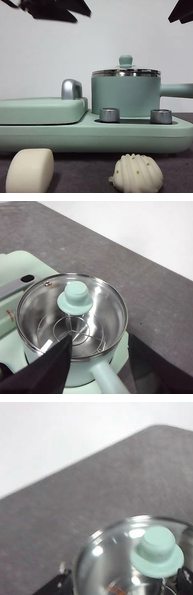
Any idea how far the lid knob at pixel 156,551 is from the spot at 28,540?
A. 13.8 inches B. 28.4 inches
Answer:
A
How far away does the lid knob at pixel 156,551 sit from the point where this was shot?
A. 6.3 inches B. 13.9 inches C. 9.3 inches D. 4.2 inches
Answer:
C
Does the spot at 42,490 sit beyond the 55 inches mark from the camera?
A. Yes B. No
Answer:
B
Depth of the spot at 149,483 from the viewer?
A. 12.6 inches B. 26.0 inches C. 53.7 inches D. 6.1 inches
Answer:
B
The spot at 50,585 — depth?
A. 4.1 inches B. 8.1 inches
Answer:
A
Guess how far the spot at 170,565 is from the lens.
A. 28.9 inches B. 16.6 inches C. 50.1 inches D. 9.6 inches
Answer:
D
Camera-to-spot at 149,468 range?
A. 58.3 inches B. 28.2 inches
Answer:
B
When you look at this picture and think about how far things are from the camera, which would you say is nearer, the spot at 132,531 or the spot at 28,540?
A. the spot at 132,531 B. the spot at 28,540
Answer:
A
